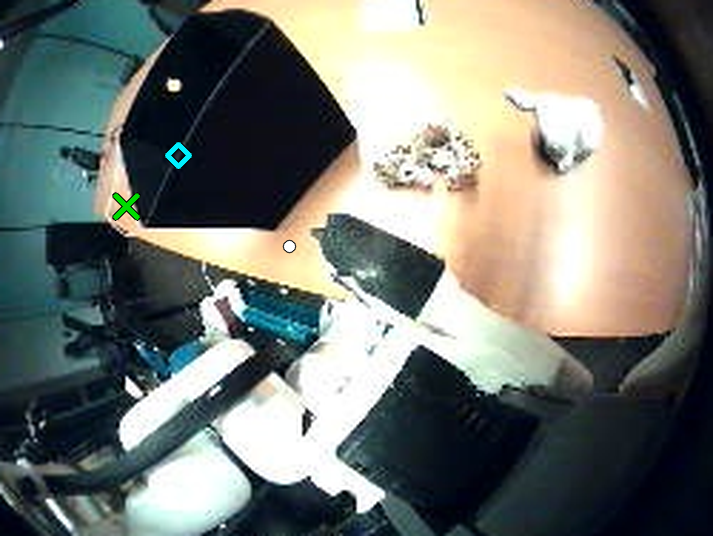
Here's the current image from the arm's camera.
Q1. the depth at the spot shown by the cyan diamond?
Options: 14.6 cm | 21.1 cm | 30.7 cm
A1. 14.6 cm

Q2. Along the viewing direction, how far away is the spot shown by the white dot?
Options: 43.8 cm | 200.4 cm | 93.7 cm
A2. 43.8 cm

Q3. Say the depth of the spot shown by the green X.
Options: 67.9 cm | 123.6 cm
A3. 67.9 cm

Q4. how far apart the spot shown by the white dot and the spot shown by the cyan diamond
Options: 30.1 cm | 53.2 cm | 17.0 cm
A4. 30.1 cm

